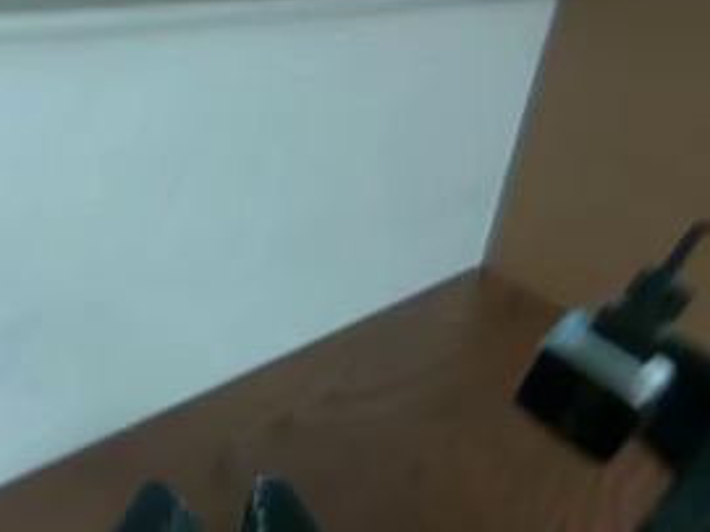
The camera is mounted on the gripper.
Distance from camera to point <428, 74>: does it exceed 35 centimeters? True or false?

true

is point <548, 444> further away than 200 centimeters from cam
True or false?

false

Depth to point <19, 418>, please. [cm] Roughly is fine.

62 centimeters

